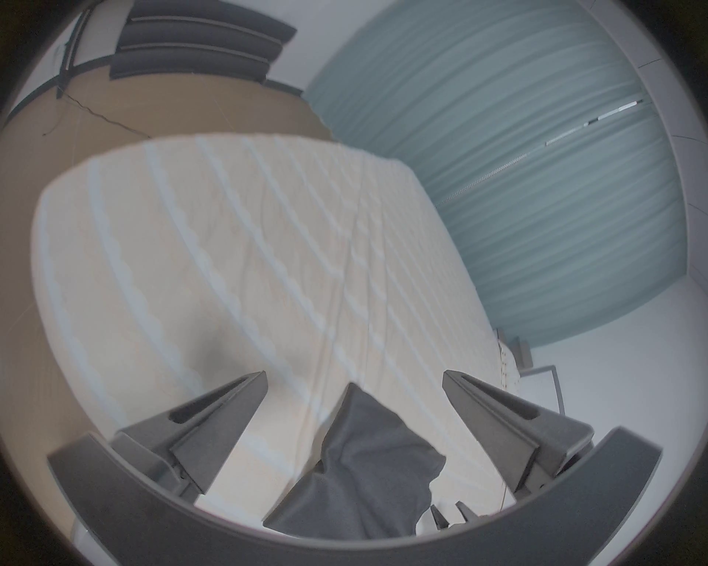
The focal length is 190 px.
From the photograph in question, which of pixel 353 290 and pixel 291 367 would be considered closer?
pixel 291 367

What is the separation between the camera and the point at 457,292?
807mm

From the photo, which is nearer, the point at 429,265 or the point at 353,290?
the point at 353,290

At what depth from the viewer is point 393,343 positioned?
336mm

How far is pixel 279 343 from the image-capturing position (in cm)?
19.2

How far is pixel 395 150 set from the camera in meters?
1.328

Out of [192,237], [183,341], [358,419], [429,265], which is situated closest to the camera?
[183,341]

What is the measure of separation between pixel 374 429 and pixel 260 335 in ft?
0.615

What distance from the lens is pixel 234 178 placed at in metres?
0.210

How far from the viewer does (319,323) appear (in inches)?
9.34

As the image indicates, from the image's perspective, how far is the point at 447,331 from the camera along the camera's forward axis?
21.90 inches

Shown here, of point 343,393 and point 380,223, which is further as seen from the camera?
point 380,223

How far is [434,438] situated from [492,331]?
1263 mm

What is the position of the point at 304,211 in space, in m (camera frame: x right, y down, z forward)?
(-0.077, -0.112, 0.285)

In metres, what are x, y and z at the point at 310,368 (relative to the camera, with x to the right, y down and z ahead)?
(-0.049, 0.099, 0.207)

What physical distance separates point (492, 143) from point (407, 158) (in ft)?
2.136

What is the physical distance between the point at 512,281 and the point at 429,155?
3.993 ft

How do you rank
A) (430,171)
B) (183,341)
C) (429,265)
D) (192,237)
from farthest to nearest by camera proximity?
1. (430,171)
2. (429,265)
3. (192,237)
4. (183,341)

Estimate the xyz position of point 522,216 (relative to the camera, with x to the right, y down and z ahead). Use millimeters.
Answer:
(1250, -487, 1069)

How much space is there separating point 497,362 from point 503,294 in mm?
625

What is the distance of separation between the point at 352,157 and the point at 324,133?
1.311 metres

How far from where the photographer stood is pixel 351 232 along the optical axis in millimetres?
356

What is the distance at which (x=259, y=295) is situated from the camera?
0.636 ft
